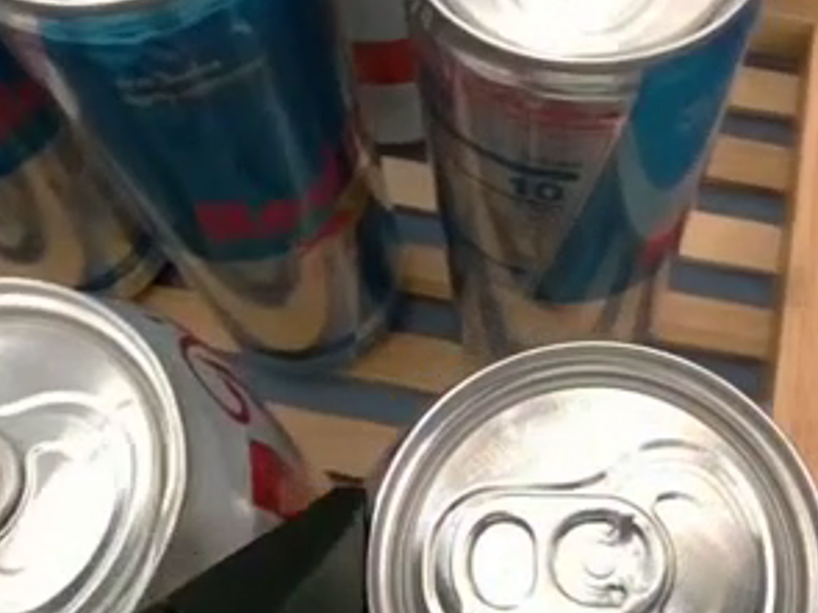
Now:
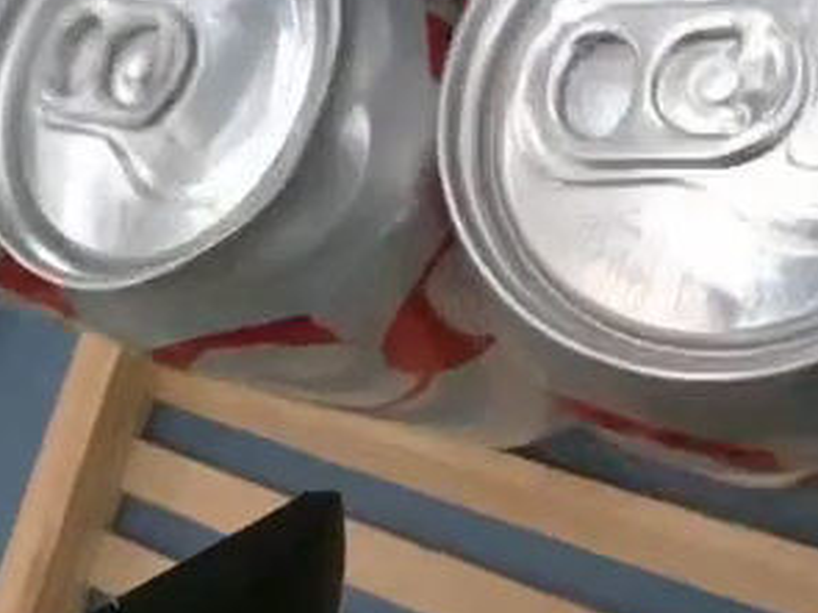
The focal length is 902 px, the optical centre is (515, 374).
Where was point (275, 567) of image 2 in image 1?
on the gripper
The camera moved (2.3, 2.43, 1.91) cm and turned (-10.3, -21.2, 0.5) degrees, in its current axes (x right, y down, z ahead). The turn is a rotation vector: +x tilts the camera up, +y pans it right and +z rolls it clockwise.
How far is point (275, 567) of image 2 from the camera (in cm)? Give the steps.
In image 1: it moves with the camera, so can't triangulate
Depth ≈ 8.4 cm
